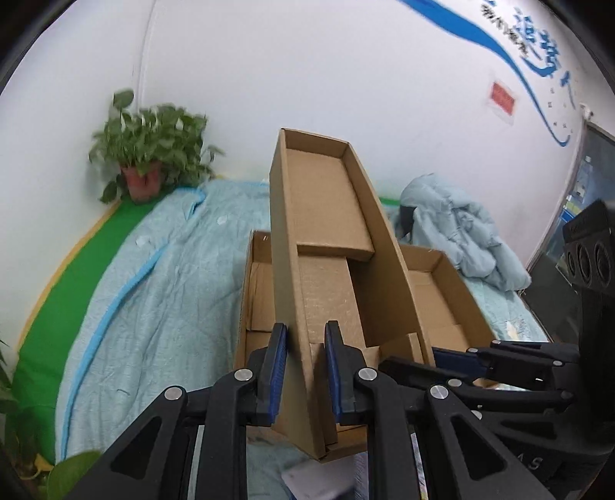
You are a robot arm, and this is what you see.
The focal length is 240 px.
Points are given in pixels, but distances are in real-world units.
A straight line from the spot at (452,234) to the spot at (139,374) would be 78.1 cm long.
A straight line from the spot at (310,187) to the spot at (159,422) would be 21.8 cm long.
A straight line from the spot at (290,68) to the spot at (447,225) would be 75.7 cm long.
From the viewpoint of this photo, the spot at (159,422) is 5.1 cm away.
